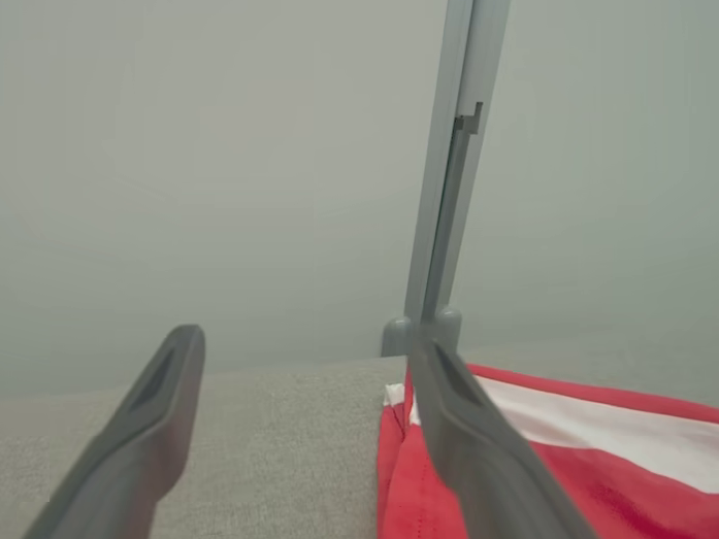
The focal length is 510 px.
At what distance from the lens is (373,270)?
24.44 inches

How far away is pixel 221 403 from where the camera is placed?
284mm

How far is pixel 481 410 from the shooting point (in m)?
0.08

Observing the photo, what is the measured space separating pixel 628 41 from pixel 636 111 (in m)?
0.09

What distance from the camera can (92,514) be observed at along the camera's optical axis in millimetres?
58

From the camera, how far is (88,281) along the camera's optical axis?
501 millimetres

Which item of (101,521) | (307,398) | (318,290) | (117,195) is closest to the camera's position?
(101,521)

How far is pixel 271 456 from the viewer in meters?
0.24

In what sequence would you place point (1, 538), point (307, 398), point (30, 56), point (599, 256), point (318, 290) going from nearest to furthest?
point (1, 538), point (307, 398), point (30, 56), point (318, 290), point (599, 256)

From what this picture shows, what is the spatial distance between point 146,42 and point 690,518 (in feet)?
1.65

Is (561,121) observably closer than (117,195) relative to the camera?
No

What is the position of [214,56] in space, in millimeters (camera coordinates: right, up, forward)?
(-135, 198, 467)

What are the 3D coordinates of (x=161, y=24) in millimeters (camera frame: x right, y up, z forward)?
(-175, 218, 442)

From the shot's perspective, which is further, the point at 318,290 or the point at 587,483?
the point at 318,290

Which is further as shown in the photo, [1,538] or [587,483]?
[587,483]

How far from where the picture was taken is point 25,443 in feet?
0.78

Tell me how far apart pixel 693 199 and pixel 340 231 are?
0.52 m

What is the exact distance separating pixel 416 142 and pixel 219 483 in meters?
0.44

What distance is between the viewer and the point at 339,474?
23.5 cm

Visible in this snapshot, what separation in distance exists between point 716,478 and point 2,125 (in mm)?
559

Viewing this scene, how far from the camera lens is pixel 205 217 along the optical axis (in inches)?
20.56

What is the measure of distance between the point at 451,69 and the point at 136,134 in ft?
1.09

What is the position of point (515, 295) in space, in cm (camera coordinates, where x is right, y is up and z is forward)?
(21.6, -3.7, 72.7)
